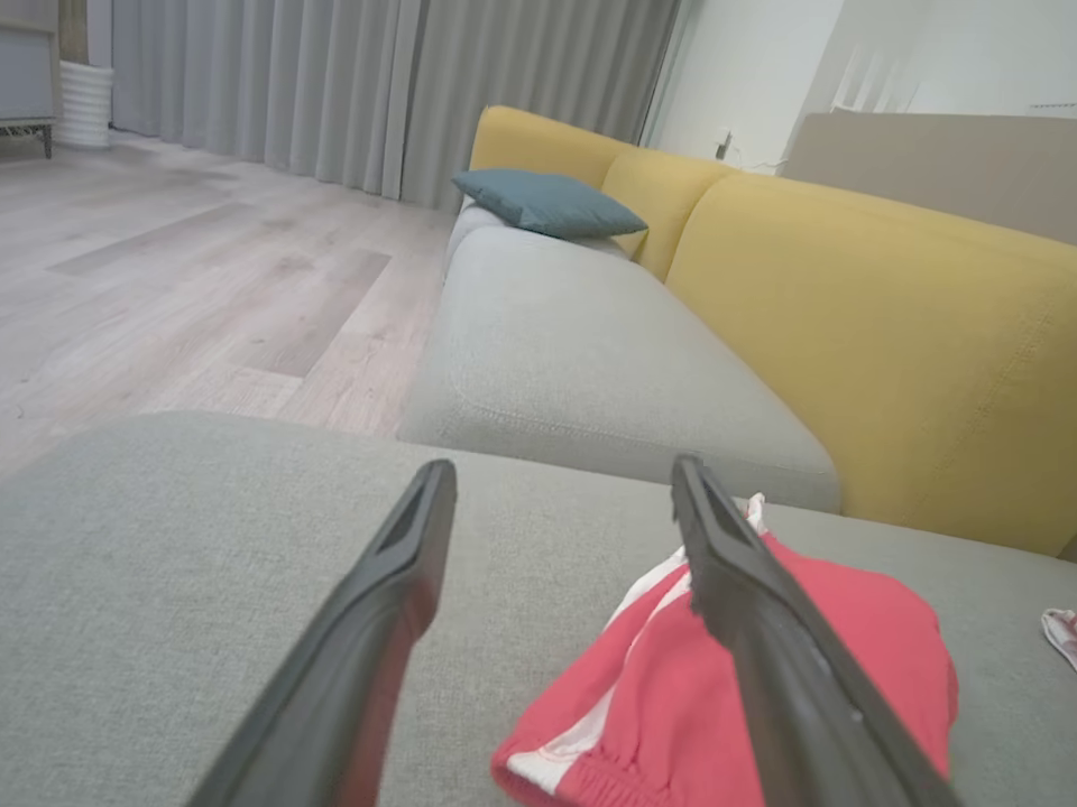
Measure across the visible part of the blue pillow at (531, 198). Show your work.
Physical span ≈ 64.5 cm
Edges: (453, 179), (647, 228)
Span in pixels = √((647 - 453)² + (228 - 179)²) = 200 px
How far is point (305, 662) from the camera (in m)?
0.063
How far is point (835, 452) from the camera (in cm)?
80.4
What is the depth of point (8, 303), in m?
1.140
